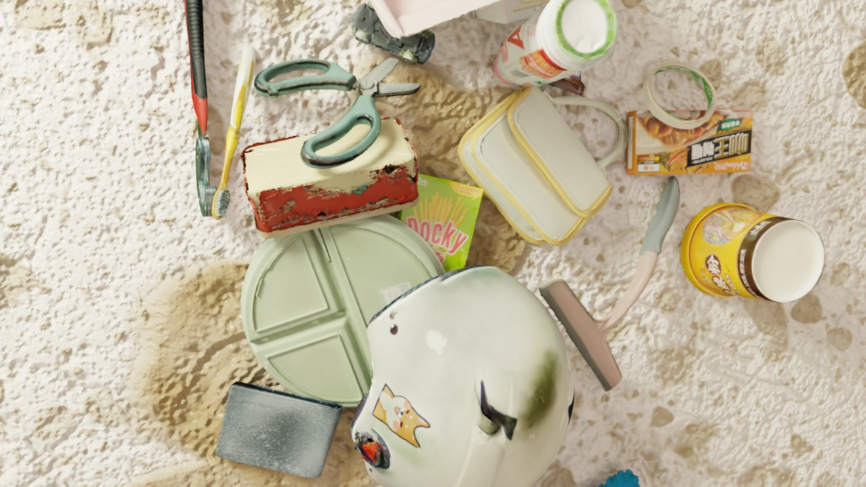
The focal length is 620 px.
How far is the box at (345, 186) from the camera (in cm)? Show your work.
Edge pixels: (246, 194), (417, 160)
Physical span across the view ≈ 17.5 cm
Span in the image = √((417 − 246)² + (194 − 160)²) = 174 px
Depth = focal length × physical span / span in the image = 620 × 17.5 / 174 = 62.4 cm
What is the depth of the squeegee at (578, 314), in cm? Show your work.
Edge pixels: (542, 297), (678, 181)
Physical span across the view ≈ 20.5 cm
Span in the image = √((678 − 542)² + (297 − 181)²) = 179 px
Depth = focal length × physical span / span in the image = 620 × 20.5 / 179 = 71.0 cm
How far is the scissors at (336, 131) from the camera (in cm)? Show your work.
Edge pixels: (254, 87), (420, 87)
Physical span across the view ≈ 16.7 cm
Span in the image = 420 − 254 = 166 px
Depth = focal length × physical span / span in the image = 620 × 16.7 / 166 = 62.4 cm
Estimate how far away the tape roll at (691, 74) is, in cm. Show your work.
Edge pixels: (644, 95), (716, 95)
Physical span across the view ≈ 8.3 cm
Span in the image = 716 − 644 = 72 px
Depth = focal length × physical span / span in the image = 620 × 8.3 / 72 = 71.5 cm
